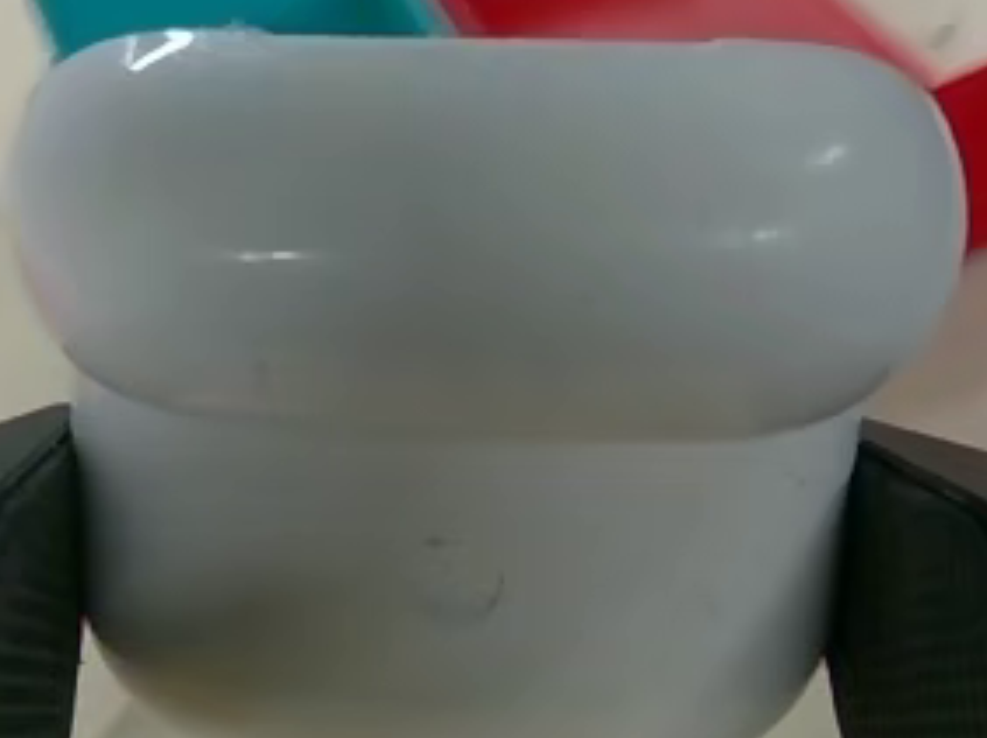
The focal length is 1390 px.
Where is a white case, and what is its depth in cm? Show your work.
Position in the image: (481, 400)
Opposite edges: (70, 395), (857, 411)
Size in the image = sqrt((857 - 70)^2 + (411 - 395)^2) = 787 px
Physical size ≈ 4.9 cm
Distance from the camera = focal length * physical size / size in the image = 1390 * 4.9 / 787 = 8.7 cm
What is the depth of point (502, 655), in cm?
8.8
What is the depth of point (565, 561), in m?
0.086
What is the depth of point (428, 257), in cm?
7.7
